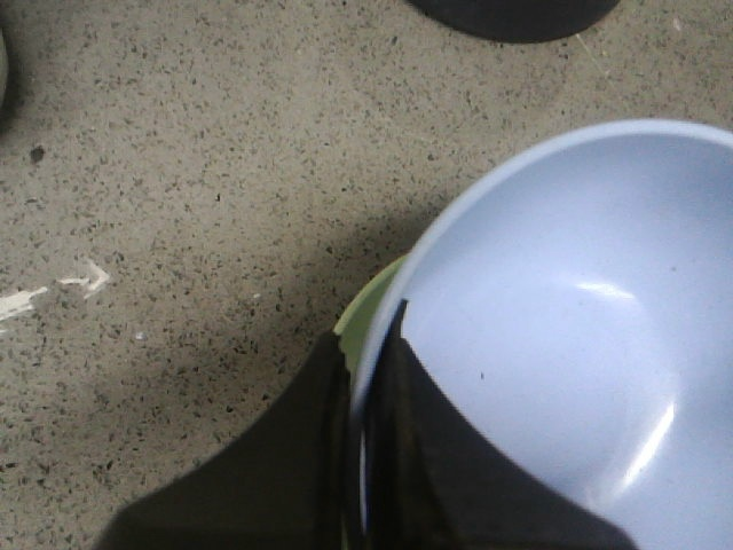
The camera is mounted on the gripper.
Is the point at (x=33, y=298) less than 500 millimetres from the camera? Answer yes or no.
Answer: Yes
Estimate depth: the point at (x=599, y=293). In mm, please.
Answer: Roughly 165 millimetres
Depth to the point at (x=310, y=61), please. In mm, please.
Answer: Roughly 271 millimetres
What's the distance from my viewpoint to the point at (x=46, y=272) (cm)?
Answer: Roughly 22.2 centimetres
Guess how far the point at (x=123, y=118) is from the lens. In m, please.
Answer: Roughly 0.248 metres
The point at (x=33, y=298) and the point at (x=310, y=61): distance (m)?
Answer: Roughly 0.158 metres
